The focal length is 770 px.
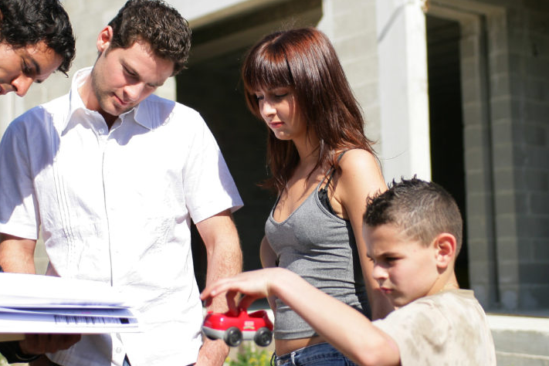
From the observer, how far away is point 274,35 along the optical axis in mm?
2239

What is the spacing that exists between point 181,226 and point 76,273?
1.15ft

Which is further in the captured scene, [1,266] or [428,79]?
[428,79]

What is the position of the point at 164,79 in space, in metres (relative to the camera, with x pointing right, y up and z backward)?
(-0.34, 0.32, -2.42)

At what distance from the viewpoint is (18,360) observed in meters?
2.16

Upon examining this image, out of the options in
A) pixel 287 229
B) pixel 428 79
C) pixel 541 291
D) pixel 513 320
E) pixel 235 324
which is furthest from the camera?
pixel 428 79

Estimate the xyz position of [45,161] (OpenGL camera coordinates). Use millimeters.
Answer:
(-681, 63, -2310)

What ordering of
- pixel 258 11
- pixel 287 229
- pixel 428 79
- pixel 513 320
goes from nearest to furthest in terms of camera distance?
pixel 287 229
pixel 513 320
pixel 258 11
pixel 428 79

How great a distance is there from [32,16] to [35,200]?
0.57 meters

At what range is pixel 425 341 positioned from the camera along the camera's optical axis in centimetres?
158

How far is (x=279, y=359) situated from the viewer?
2.09m

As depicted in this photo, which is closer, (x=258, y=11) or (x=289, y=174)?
(x=289, y=174)

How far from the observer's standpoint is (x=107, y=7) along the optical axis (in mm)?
9967

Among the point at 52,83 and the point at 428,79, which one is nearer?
the point at 52,83

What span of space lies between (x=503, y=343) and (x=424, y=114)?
2.07 metres

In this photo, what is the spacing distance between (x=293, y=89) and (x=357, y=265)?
0.52 m

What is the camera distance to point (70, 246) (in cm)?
227

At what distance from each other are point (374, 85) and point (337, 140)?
15.8 feet

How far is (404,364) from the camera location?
1.53 m

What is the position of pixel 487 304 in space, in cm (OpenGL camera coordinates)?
(228, -130, -812)

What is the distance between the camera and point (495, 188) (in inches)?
322

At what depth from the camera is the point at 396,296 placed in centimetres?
177

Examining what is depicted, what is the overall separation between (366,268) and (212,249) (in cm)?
71
